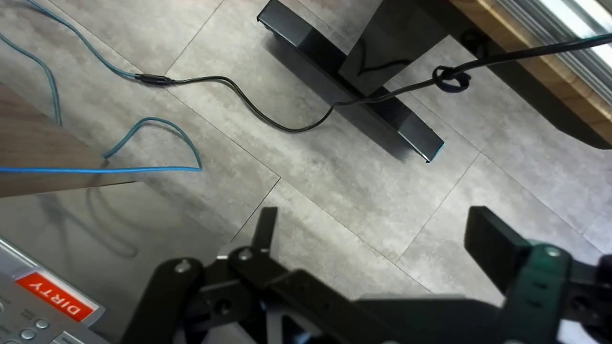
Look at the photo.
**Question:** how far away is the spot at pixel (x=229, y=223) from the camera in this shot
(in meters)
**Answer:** 1.094

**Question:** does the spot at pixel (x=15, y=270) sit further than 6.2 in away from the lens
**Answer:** yes

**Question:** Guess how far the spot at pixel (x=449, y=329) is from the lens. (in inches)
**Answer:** 3.3

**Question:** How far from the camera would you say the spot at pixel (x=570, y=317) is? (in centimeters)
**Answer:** 11.4

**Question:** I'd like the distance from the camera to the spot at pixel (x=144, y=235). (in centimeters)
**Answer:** 68.0

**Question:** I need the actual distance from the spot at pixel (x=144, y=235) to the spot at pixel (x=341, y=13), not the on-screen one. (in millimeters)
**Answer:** 846

